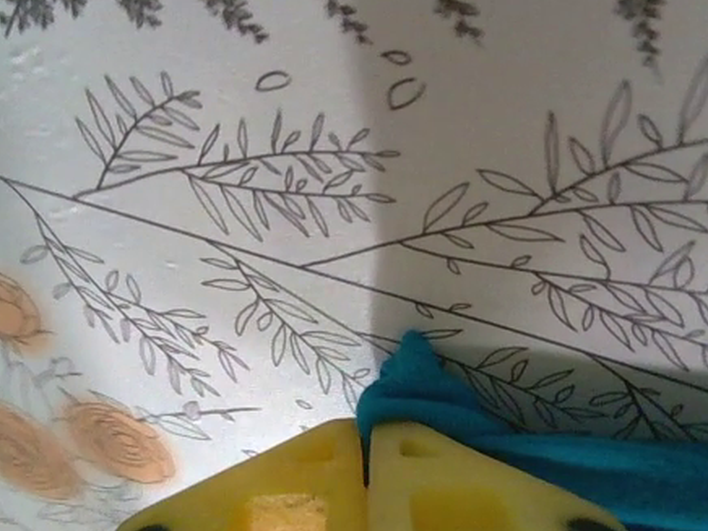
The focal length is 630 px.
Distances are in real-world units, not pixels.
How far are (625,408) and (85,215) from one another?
0.09 meters

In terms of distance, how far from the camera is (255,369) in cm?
11.2

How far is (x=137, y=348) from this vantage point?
0.12 m

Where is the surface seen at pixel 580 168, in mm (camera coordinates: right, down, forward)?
(26, -11, 71)

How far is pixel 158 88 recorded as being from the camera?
8.4 cm

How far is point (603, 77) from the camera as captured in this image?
6.4 centimetres

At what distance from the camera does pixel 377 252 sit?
8.8 centimetres

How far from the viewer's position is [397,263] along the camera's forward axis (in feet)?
0.29

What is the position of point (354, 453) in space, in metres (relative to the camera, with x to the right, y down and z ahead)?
(0.000, 0.023, 0.081)

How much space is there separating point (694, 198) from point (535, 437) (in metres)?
0.04

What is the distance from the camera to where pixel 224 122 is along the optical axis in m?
0.08

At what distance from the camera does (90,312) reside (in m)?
0.12

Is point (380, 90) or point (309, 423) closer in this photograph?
point (380, 90)

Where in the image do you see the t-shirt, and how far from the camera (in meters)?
(436,390), 0.095 meters

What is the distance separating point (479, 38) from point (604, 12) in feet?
0.04

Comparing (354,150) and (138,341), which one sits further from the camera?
(138,341)

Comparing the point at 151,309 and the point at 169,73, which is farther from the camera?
the point at 151,309
